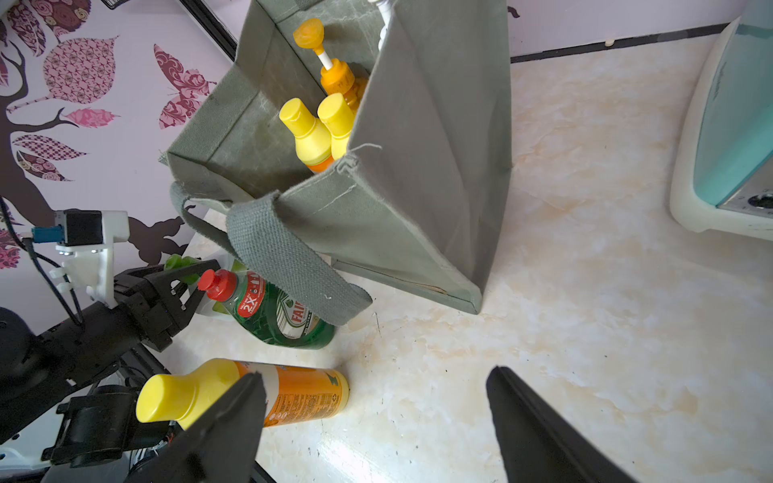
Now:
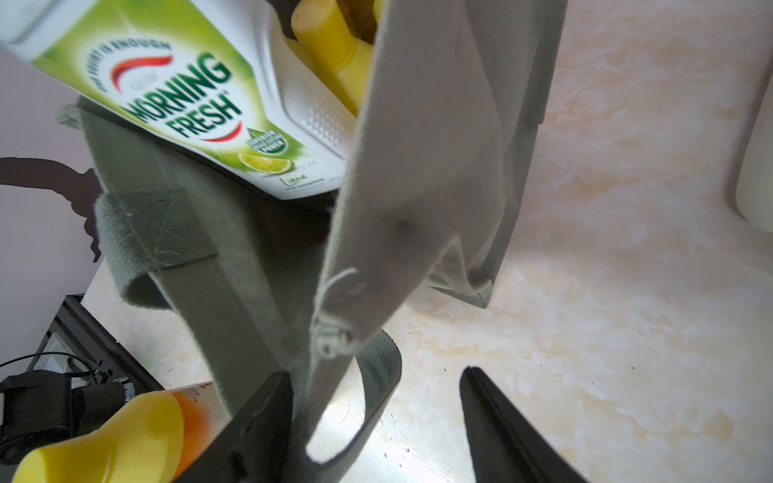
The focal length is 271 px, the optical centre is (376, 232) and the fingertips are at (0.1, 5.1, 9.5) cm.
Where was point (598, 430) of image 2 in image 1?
[582, 415]
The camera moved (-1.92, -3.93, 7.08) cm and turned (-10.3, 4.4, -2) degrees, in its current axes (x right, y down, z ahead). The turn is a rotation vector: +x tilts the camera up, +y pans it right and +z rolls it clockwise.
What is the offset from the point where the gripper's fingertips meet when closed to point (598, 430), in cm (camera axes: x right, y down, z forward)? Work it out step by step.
Match in image 1: (582, 415)
Lens distortion: small
Without the rotation = (582, 415) rotated by (10.3, -4.4, 2) degrees = (529, 350)
Disparity in y = 350 - 430 = -80 px
Pixels from centre = 350 - 232 = 118 px
Depth = (focal length * move down - pixels from centre * move ahead) / disparity = (271 * (-3.93) - 118 * 7.08) / (-80) = (-1065.03 - 835.44) / (-80) = -1900.47 / (-80) = 23.8 cm
Right of the camera ~ 19.5 cm
Down from the camera ~ 16.3 cm
From the fingertips = (right, down, depth) - fingertips = (19.5, 16.3, 23.8) - (0.1, 5.1, 9.5) = (19.4, 11.2, 14.3) cm
Between the fingers? no
